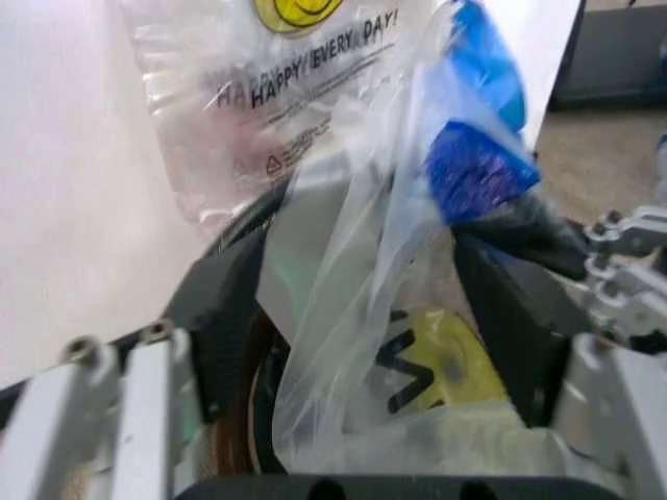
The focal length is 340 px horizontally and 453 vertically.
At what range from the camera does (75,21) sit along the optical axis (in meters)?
0.302

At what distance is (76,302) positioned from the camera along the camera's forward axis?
16.73 inches

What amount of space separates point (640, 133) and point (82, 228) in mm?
1113

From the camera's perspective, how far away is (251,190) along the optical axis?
381mm

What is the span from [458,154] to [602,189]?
2.557 feet

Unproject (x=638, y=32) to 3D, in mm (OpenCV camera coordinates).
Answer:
(875, -469, 964)

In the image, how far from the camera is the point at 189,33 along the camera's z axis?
29.7cm

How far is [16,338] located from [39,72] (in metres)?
0.258

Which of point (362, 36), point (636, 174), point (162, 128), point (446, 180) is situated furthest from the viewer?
point (636, 174)

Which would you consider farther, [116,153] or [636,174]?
[636,174]

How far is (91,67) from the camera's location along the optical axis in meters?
0.322

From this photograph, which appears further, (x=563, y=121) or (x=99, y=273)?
(x=563, y=121)

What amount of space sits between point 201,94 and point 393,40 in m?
0.248

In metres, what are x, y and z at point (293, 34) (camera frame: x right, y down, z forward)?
(-0.040, -0.171, 0.354)

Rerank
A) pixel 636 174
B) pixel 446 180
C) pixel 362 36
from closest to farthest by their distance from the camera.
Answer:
pixel 446 180 → pixel 362 36 → pixel 636 174

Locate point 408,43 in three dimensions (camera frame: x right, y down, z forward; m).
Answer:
(0.100, -0.205, 0.443)

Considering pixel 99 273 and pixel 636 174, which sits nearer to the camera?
pixel 99 273

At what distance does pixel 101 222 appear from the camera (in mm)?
393

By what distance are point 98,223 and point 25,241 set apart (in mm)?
70

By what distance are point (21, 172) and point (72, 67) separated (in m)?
0.100

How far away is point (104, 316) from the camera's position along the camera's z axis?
1.478ft

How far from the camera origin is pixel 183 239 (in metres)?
0.448

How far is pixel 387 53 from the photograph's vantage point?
435 mm
